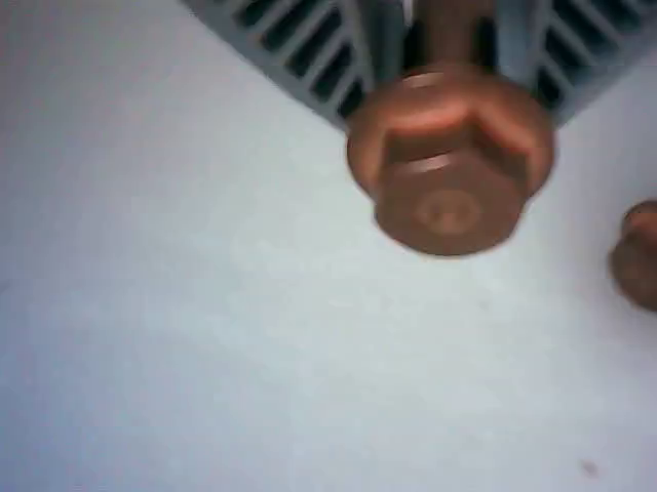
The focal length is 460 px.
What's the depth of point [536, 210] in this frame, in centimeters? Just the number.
19
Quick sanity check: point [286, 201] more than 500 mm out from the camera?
nope
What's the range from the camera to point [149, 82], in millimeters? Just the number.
191
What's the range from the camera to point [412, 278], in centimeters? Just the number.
21
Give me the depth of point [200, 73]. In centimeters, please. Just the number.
19
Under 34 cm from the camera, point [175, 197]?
yep
